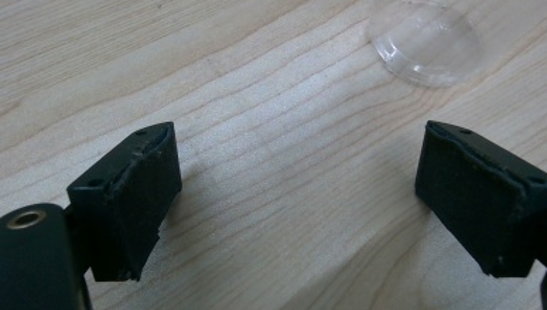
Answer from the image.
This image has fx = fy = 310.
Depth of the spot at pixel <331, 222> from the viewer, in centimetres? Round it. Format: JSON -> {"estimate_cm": 10}
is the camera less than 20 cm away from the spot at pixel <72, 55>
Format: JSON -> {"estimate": true}
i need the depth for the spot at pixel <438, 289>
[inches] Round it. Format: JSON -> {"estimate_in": 4}
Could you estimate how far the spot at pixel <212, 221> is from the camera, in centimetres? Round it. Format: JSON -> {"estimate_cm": 10}
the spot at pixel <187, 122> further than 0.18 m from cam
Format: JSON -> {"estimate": false}
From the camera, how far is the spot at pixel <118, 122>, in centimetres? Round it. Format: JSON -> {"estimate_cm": 11}
